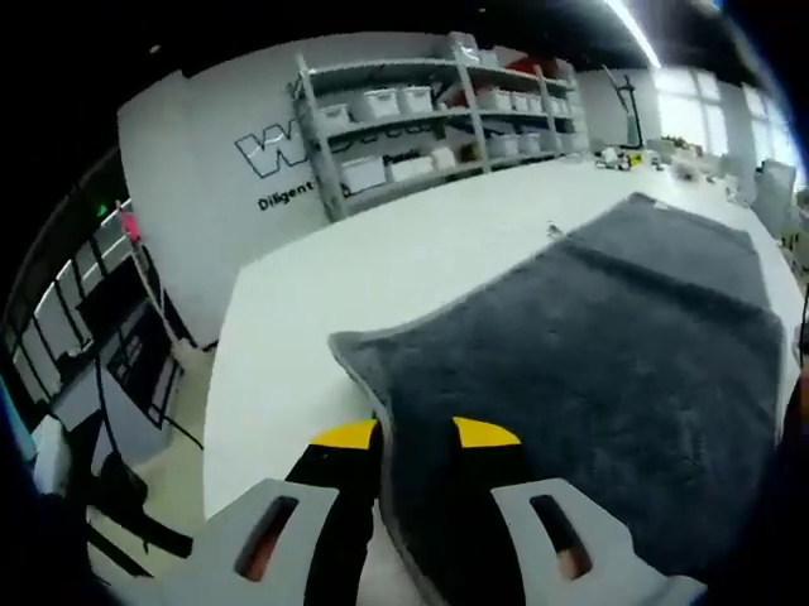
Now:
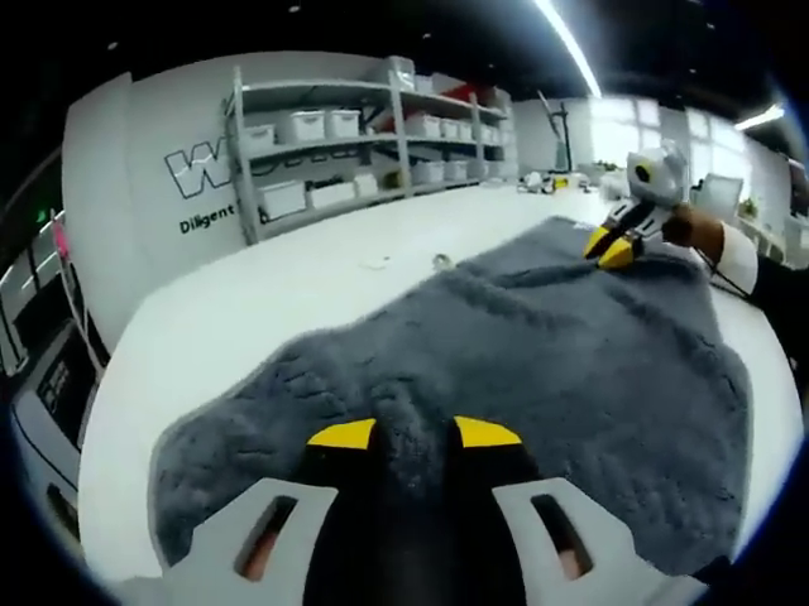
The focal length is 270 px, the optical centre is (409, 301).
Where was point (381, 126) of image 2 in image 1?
[451, 101]
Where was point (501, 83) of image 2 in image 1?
[561, 54]
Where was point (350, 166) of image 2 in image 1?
[426, 140]
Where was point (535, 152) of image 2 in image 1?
[604, 124]
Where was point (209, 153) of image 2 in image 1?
[280, 134]
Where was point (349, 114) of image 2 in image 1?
[421, 90]
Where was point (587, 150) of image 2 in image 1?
[655, 125]
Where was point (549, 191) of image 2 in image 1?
[625, 168]
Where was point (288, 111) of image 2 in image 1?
[360, 90]
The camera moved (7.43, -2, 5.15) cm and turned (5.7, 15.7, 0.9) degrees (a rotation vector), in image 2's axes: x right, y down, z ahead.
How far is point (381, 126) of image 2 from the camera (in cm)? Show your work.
Match in image 1: (451, 101)
Lens distortion: too large to triangulate
Depth by eye ~ 268.8 cm
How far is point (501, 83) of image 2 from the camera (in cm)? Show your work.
Match in image 1: (561, 54)
Lens distortion: too large to triangulate
Depth by eye ~ 372.8 cm
